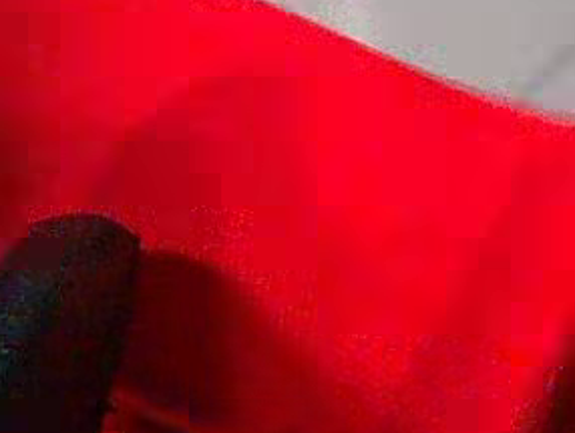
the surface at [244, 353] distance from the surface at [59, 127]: 0.035 m
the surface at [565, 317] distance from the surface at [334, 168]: 0.033 m
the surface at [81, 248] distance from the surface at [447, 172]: 0.045 m
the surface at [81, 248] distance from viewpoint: 0.082 m
